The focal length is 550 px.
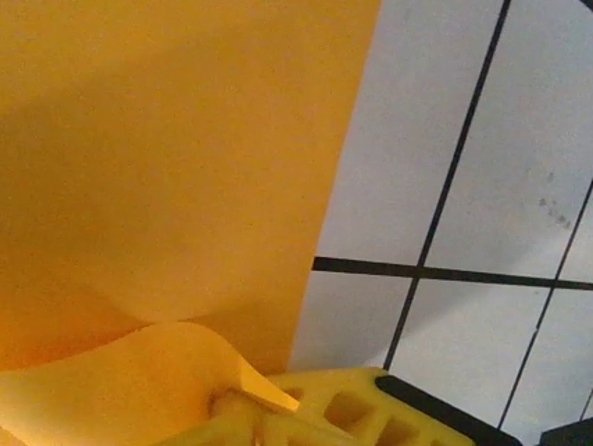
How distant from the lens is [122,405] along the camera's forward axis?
0.384 feet

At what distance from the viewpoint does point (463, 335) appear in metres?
0.21

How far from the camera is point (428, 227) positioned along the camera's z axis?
175 mm

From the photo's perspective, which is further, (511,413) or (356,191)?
(511,413)

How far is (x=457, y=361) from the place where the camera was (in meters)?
0.21

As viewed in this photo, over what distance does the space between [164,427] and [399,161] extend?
94 mm

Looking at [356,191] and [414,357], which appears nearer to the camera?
[356,191]

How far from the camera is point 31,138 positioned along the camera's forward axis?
3.62 inches

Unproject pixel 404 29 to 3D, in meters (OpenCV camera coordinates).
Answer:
(0.027, -0.049, 0.144)

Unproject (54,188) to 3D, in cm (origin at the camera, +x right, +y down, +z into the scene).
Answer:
(-4.4, -0.6, 9.7)

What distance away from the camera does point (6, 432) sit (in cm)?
10.6

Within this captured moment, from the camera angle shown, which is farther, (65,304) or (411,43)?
(411,43)

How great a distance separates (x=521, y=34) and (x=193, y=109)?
0.384 feet

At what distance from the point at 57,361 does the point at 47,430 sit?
0.02 m

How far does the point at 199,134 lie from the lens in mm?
113

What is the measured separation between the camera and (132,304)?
11.5cm

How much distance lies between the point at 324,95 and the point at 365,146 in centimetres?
2.1
